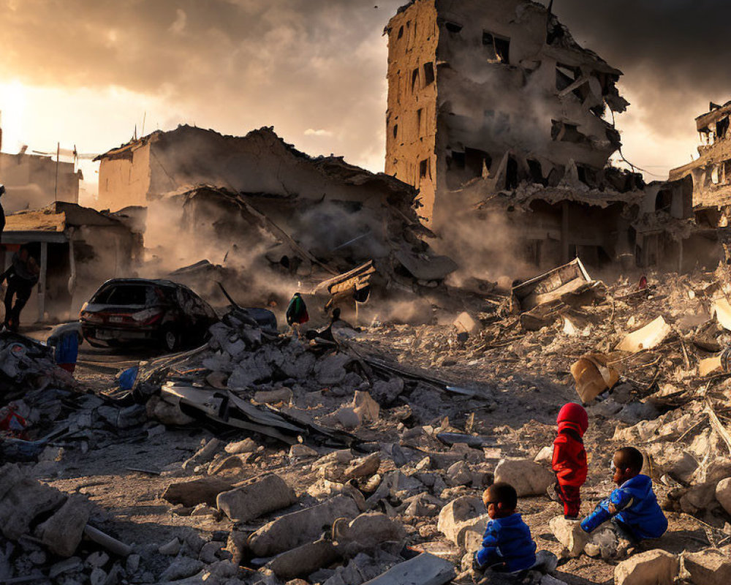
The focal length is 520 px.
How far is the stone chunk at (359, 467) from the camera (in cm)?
434.8
